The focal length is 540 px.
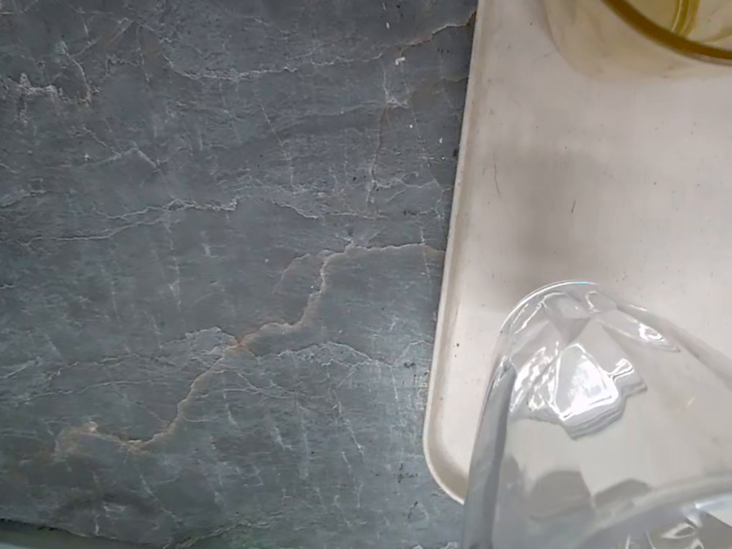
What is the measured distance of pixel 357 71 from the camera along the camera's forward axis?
0.25 meters

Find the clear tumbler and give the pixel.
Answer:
[695,452]

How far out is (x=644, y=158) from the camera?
0.22 metres

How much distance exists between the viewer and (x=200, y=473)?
31.4 centimetres

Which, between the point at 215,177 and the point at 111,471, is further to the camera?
the point at 111,471

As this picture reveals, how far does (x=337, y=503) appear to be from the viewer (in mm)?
297

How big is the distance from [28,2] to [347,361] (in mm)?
213

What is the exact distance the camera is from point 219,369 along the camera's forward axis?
0.978 feet

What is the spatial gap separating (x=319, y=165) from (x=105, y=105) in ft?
0.34

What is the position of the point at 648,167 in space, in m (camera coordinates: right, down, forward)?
(0.125, -0.045, 0.222)

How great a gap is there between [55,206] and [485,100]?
0.22m

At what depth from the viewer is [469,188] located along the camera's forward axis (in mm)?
244

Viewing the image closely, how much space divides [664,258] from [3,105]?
12.64 inches

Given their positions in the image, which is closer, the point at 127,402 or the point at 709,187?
the point at 709,187

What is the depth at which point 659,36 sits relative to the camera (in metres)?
0.09

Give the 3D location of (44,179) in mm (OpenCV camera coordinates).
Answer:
(-153, -43, 301)

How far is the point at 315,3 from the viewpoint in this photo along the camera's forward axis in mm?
250

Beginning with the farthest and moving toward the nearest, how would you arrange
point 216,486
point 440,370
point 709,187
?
point 216,486 → point 440,370 → point 709,187
